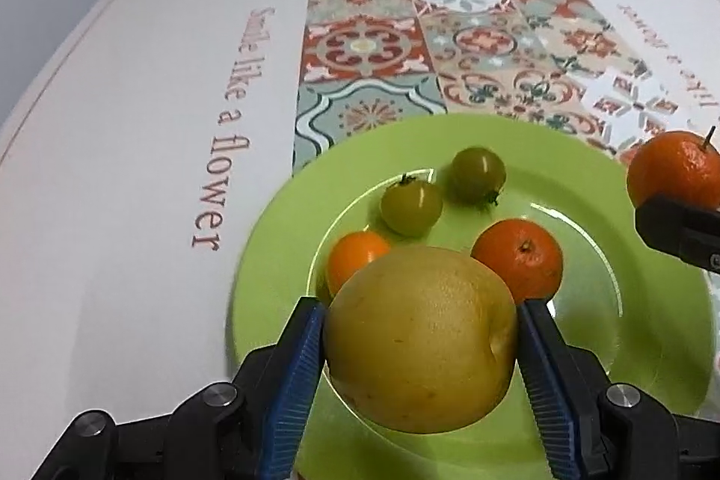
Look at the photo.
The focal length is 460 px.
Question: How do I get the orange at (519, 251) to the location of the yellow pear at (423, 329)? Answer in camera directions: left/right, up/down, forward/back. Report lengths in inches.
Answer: Left by 1.5 inches, down by 0.2 inches, back by 3.5 inches.

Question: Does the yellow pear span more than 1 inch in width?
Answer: Yes.

